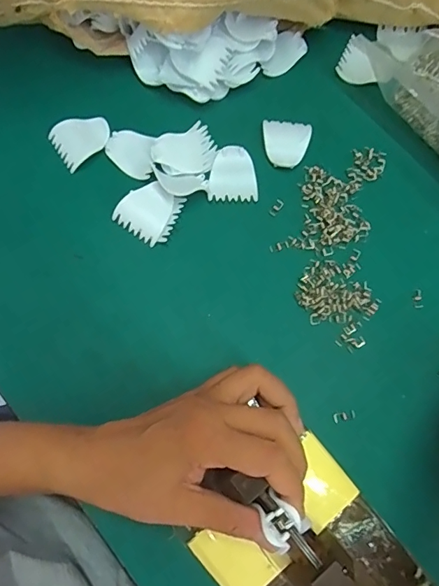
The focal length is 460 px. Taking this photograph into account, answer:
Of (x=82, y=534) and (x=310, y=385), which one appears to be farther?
(x=82, y=534)

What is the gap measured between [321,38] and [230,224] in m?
0.191

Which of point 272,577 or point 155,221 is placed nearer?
point 272,577

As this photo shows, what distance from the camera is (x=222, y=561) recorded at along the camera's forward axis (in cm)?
29.8

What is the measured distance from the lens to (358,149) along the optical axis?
14.94 inches

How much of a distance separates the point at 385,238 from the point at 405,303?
2.12 inches

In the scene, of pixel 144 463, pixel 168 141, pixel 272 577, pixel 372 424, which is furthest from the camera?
pixel 168 141

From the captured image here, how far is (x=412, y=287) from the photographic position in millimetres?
355

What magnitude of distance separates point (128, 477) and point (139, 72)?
1.020 ft

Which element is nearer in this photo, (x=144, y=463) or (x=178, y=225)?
(x=144, y=463)

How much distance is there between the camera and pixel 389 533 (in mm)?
307

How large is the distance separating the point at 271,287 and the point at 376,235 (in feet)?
0.310

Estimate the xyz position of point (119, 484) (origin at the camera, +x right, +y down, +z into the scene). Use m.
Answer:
(-0.057, 0.109, 0.263)

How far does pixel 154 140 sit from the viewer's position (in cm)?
36.7

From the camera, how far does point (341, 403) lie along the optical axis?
0.332 meters

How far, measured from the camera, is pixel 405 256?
14.24 inches

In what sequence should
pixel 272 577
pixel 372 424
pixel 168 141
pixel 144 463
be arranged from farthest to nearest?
1. pixel 168 141
2. pixel 372 424
3. pixel 272 577
4. pixel 144 463

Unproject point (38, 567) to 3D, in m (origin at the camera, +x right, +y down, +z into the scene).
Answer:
(-0.123, 0.186, 0.312)

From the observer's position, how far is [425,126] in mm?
381

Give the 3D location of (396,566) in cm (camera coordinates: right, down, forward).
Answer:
(11.5, 17.8, 30.1)

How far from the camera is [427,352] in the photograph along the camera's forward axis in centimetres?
34.3

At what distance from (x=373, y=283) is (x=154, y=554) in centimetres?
24.7

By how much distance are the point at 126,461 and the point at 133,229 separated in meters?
0.173
